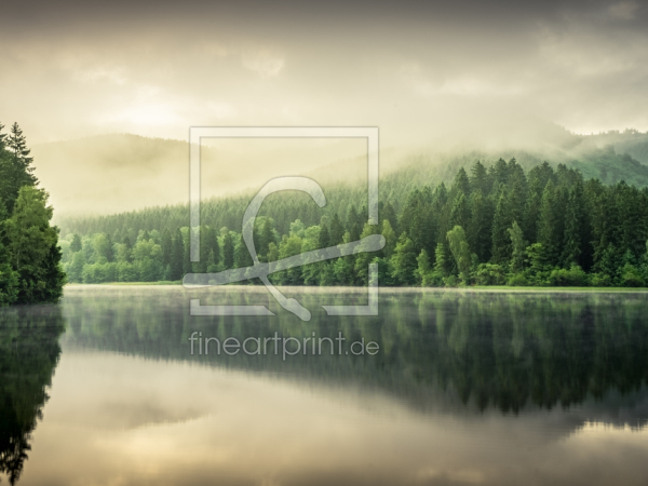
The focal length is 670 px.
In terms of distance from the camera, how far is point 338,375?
24.5 m

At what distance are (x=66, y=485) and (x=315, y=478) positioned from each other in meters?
4.81

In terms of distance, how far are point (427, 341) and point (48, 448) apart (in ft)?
74.7

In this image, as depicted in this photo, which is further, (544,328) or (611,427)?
(544,328)

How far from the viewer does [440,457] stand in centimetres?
1437

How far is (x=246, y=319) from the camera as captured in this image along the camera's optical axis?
2017 inches

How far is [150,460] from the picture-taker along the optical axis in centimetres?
1419

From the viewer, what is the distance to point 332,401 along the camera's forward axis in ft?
66.2

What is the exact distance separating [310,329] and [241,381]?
18.3m

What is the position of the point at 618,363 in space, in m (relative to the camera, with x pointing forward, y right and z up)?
(27.05, 11.55, -4.74)

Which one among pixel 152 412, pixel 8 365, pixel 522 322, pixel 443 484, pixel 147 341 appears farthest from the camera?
pixel 522 322

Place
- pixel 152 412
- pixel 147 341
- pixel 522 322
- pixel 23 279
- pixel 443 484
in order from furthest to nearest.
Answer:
pixel 23 279, pixel 522 322, pixel 147 341, pixel 152 412, pixel 443 484

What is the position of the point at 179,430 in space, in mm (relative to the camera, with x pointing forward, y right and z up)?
(16795, -3662, -4761)

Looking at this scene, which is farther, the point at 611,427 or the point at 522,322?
the point at 522,322

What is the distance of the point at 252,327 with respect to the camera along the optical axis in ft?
143

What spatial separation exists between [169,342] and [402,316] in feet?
73.2

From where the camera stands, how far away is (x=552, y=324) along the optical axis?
4450cm

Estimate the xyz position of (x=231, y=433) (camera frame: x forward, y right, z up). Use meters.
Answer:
(16.44, -2.29, -4.72)

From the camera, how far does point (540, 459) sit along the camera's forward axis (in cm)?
1438

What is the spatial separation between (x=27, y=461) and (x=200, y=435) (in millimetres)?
4099

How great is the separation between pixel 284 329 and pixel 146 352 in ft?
39.6

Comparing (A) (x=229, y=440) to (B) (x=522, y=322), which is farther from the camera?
(B) (x=522, y=322)

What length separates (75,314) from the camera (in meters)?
57.9
